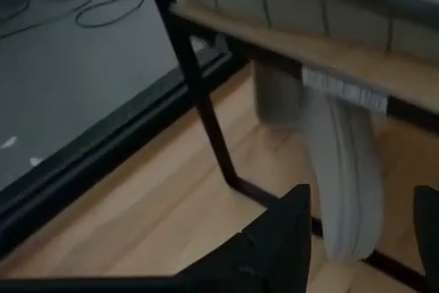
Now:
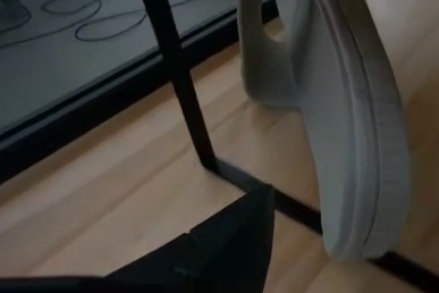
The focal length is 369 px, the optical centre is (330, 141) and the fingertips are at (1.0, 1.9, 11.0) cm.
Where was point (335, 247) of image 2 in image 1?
[333, 249]
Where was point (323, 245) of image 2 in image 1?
[325, 248]
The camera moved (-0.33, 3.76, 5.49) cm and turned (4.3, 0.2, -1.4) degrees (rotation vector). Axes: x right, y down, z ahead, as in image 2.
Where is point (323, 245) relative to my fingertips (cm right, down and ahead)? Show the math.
Match in image 1: (325, 248)
Lens distortion: small
Corrected for the turn = (325, 248) rotated by (-4.3, -0.2, 1.4) degrees = (321, 279)
Disparity in y = 279 − 245 = 34 px
Pixels from centre = 279 − 141 = 138 px
Depth = (focal length × move down − pixels from centre × move ahead) / disparity = (369 × 3.76 − 138 × 5.49) / 34 = (1387.44 − 757.62) / 34 = 629.82 / 34 = 18.5 cm
Right of the camera = (x − centre x) × depth / focal length = (323 − 330) × 18.5 / 369 = -0.4 cm
Down from the camera = (y − centre y) × depth / focal length = (245 − 141) × 18.5 / 369 = 5.2 cm
From the fingertips = (right, down, depth) − fingertips = (-0.4, 5.2, 18.5) − (1.0, 1.9, 11.0) = (-1.4, 3.3, 7.5) cm
Between the fingers? no
